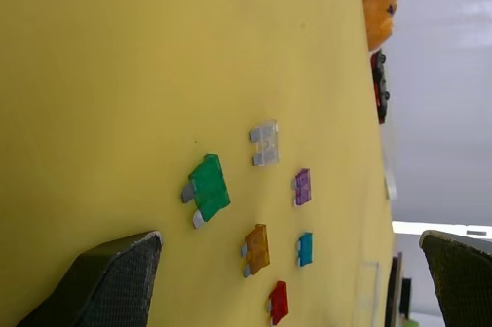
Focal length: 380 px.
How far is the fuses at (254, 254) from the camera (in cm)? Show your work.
Physical size ~ 1.9 cm
Endpoints: (252, 229), (257, 272)
Size in the image = sqrt((257 - 252)**2 + (272 - 229)**2) = 43 px
Distance from the camera = focal length * physical size / size in the image = 380 * 1.9 / 43 = 16.8 cm
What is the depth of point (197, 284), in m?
0.123
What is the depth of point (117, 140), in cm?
9.1
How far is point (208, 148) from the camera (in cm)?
12.6
